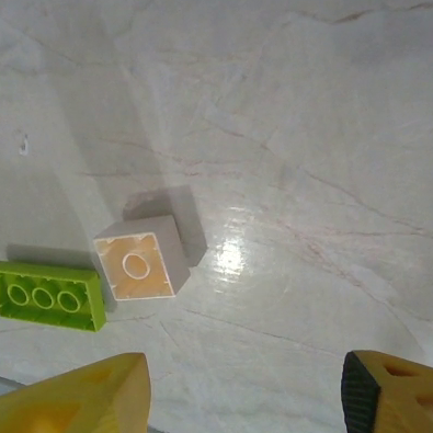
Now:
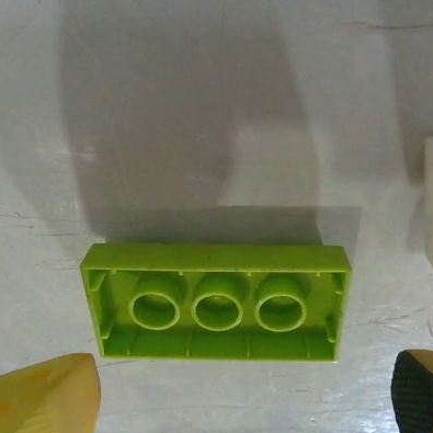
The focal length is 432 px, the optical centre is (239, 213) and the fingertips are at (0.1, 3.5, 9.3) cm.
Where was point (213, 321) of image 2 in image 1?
[42, 303]
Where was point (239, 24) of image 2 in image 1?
[40, 171]
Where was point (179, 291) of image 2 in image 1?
[27, 285]
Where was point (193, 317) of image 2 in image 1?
[33, 300]
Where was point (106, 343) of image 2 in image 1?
[0, 309]
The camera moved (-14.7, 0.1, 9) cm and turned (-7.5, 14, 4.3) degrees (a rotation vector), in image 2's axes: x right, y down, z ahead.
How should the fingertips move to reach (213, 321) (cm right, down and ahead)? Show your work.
In image 1: (42, 303)
Lens distortion: small
With the camera's turn undone = (42, 303) rotated by (7.5, -14, -4.3) degrees = (-91, 275)
Disparity in x = -91 - 213 = -304 px
Pixels from centre = -91 - 239 = -330 px
Depth = (focal length * move right - pixels from centre * move ahead) / disparity = (432 * (-14.7) - (-330) * 9) / (-304) = (-6350.4 - (-2970)) / (-304) = -3380.4 / (-304) = 11.1 cm
Right of the camera = (x - centre x) * depth / focal length = (213 - 239) * 11.1 / 432 = -0.7 cm
Down from the camera = (y - centre y) * depth / focal length = (321 - 213) * 11.1 / 432 = 2.8 cm
From the fingertips = (right, down, depth) - fingertips = (-0.7, 2.8, 11.1) - (0.1, 3.5, 9.3) = (-0.8, -0.7, 1.8) cm
If I closed now, would that point be between the fingertips? no
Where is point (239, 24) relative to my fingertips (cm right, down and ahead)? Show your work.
In image 1: (40, 171)
Lens distortion: small
With the camera's turn undone = (40, 171) rotated by (7.5, -14, -4.3) degrees = (-120, 123)
Disparity in x = -120 - 239 = -359 px
Pixels from centre = -120 - 239 = -359 px
Depth = (focal length * move right - pixels from centre * move ahead) / disparity = (432 * (-14.7) - (-359) * 9) / (-359) = (-6350.4 - (-3231)) / (-359) = -3119.4 / (-359) = 8.7 cm
Right of the camera = (x - centre x) * depth / focal length = (239 - 239) * 8.7 / 432 = 0.0 cm
Down from the camera = (y - centre y) * depth / focal length = (24 - 213) * 8.7 / 432 = -3.8 cm
From the fingertips = (right, down, depth) - fingertips = (0.0, -3.8, 8.7) - (0.1, 3.5, 9.3) = (-0.1, -7.3, -0.6) cm
If I closed now, would that point be between the fingertips? no
